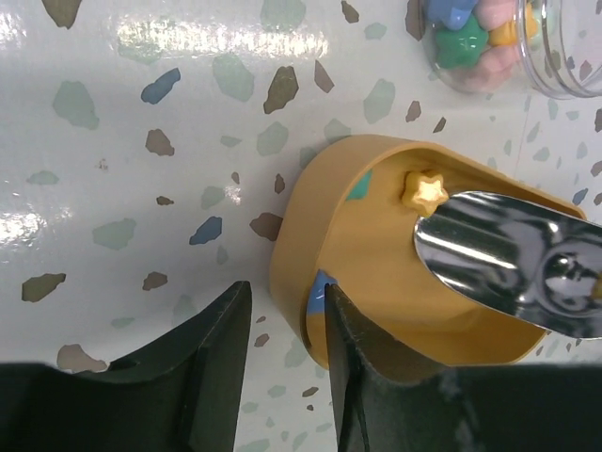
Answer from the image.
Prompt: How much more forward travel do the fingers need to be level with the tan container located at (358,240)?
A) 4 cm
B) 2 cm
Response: A) 4 cm

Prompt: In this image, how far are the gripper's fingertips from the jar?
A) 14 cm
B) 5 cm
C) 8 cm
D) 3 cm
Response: A) 14 cm

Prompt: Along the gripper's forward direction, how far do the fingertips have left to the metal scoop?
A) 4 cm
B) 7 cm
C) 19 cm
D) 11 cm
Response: A) 4 cm

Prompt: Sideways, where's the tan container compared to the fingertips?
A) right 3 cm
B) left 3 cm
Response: A) right 3 cm

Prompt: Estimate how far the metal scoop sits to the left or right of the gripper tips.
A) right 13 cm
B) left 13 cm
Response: A) right 13 cm

